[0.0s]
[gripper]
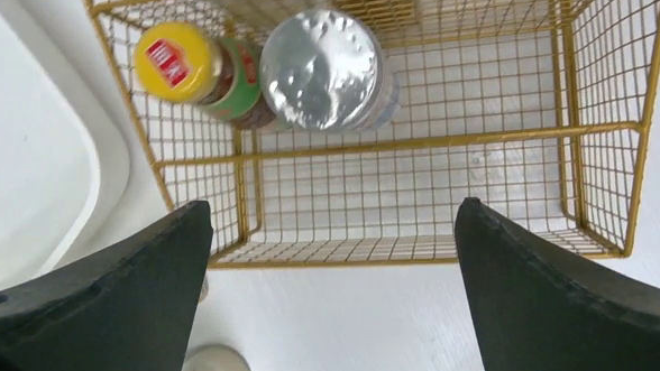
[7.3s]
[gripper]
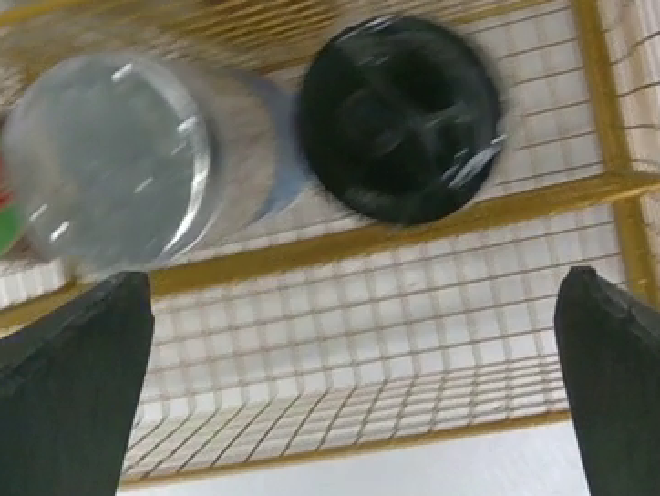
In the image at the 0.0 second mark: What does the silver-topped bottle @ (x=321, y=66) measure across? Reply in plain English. The real width of the silver-topped bottle @ (x=321, y=66) is roughly 5.9 cm.
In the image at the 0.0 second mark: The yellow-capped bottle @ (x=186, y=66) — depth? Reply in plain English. The estimated depth of the yellow-capped bottle @ (x=186, y=66) from the camera is 18.9 cm.
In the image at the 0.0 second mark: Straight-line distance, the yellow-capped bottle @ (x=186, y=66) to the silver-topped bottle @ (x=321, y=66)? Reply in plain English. The 3D distance between the yellow-capped bottle @ (x=186, y=66) and the silver-topped bottle @ (x=321, y=66) comes to 6.0 cm.
